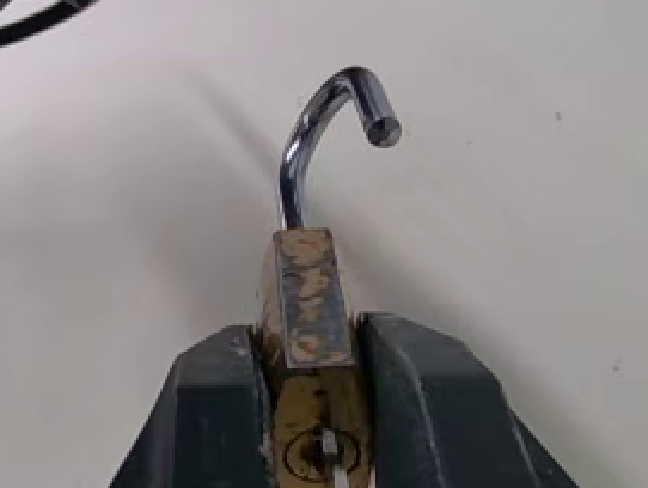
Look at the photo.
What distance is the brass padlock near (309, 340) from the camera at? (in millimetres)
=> 94
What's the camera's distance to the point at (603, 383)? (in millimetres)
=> 242
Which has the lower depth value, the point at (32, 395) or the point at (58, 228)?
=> point at (32, 395)
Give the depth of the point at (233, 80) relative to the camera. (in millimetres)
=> 383
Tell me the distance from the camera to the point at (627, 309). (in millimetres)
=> 258
